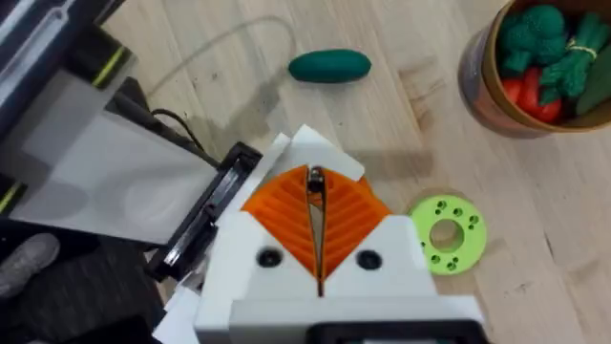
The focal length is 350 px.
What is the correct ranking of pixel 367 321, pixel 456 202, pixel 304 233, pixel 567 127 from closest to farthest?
pixel 367 321, pixel 304 233, pixel 567 127, pixel 456 202

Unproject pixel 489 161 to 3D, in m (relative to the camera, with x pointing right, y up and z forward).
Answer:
(0.203, 0.006, 0.396)

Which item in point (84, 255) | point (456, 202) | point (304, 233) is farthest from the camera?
point (84, 255)

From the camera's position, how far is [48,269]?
1426 millimetres

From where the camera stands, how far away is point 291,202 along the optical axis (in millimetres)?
154

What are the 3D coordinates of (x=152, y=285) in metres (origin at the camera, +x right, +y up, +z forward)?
(-0.636, -0.477, 1.409)

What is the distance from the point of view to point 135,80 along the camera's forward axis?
40.7cm

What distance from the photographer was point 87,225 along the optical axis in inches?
6.57

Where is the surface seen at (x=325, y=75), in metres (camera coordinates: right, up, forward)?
(0.017, 0.100, 0.379)

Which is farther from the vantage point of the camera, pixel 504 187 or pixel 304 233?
pixel 504 187

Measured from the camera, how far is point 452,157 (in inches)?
15.64

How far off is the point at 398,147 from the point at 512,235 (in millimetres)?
163

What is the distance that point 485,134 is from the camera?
1.295ft

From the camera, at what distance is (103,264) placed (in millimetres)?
1416

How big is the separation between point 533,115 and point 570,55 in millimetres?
58

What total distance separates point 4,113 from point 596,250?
20.44 inches

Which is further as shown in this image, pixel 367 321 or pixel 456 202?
pixel 456 202

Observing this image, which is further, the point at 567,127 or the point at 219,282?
the point at 567,127

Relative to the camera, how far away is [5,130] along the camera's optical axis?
0.115m

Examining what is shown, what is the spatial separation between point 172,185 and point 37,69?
98mm

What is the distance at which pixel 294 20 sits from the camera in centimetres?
40.1

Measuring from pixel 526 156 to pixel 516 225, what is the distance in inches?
3.10

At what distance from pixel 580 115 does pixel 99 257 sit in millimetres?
1607
